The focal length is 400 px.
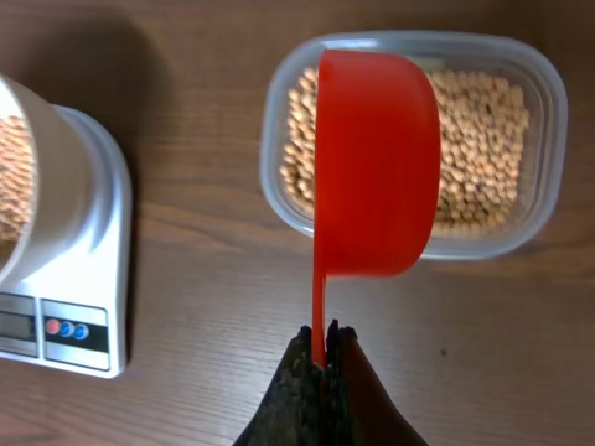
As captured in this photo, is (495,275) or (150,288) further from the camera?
(150,288)

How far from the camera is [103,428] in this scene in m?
0.357

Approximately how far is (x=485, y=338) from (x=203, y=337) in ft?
0.699

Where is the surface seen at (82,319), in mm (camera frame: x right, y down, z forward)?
(-176, 79, 335)

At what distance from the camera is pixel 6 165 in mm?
324

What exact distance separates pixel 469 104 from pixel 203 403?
0.296 metres

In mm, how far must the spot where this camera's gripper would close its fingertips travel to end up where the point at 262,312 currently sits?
225

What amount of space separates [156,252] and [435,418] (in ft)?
0.821

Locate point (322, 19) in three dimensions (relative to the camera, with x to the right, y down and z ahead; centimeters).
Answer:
(1.9, -15.2, 29.7)

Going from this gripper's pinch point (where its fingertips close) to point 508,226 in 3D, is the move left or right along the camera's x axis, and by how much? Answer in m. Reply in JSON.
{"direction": "right", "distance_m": 0.110}

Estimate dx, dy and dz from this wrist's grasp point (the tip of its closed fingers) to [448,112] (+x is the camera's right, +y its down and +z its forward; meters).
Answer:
(0.083, -0.098, 0.131)

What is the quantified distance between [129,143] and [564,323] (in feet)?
1.169

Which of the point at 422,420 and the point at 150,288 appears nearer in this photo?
the point at 422,420

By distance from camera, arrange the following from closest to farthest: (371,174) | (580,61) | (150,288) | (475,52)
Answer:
(371,174) < (475,52) < (580,61) < (150,288)

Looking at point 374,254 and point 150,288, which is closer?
point 374,254

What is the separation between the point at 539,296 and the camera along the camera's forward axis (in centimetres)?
26.3

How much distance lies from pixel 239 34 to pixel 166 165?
12.0 centimetres

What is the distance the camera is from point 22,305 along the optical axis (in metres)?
0.353

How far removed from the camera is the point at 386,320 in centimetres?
29.0

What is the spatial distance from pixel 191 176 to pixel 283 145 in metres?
0.118

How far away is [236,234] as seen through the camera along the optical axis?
1.048 feet

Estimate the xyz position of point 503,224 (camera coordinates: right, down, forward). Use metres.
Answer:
(0.111, 0.001, 0.212)

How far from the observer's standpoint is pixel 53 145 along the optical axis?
26.1 centimetres

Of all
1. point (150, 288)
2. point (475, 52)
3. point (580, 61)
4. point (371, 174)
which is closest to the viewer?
point (371, 174)

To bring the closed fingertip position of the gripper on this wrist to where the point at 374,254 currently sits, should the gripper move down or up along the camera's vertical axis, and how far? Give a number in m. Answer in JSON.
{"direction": "up", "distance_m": 0.027}

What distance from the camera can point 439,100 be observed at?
8.93 inches

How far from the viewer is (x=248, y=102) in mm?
315
